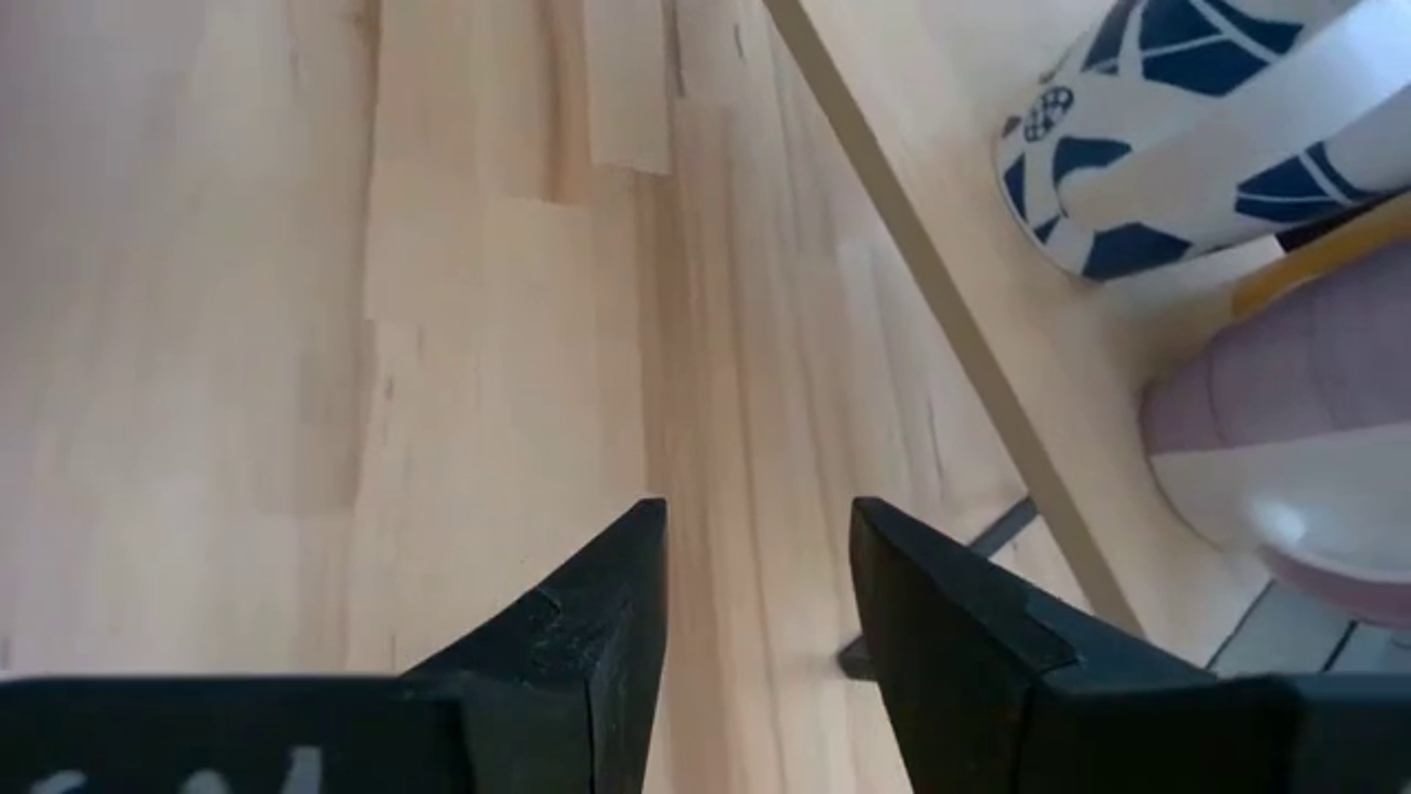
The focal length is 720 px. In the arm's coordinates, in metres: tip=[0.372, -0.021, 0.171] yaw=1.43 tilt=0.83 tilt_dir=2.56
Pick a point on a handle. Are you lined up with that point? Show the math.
Handle: at (1345, 73)
Spot straight below the gripper: (520, 617)
Gap right in the image ≈ 0.098 m
Gap up in the image ≈ 0.084 m
Image right, in the arm's axes = (cos(yaw), sin(yaw)) = (cos(1.43), sin(1.43)) = (0.140, 0.990)
Image up, in the arm's axes = (-sin(yaw), cos(yaw)) = (-0.990, 0.140)
Move = gap right * image right + gap up * image up = 0.098 * (0.140, 0.990) + 0.084 * (-0.990, 0.140) = (-0.069, 0.109) m
Target = tip + move = (0.372, -0.021) + (-0.069, 0.109) = (0.303, 0.088) m
Distance to move = sqrt((-0.069)^2 + 0.109^2) = 0.129 m
Lined up (within 0.02 m)? 0.129 >= 0.02, so no
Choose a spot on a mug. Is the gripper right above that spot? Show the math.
Mug: at (1207, 131)
Spot straight below the gripper: (520, 617)
Gap right in the image ≈ 0.107 m
Gap up in the image ≈ 0.097 m
Image right, in the arm's axes = (cos(yaw), sin(yaw)) = (cos(1.43), sin(1.43)) = (0.140, 0.990)
Image up, in the arm's axes = (-sin(yaw), cos(yaw)) = (-0.990, 0.140)
Move = gap right * image right + gap up * image up = 0.107 * (0.140, 0.990) + 0.097 * (-0.990, 0.140) = (-0.081, 0.120) m
Target = tip + move = (0.372, -0.021) + (-0.081, 0.120) = (0.291, 0.099) m
Distance to move = sqrt((-0.081)^2 + 0.120^2) = 0.145 m
Lined up (within 0.02 m)? 0.145 >= 0.02, so no
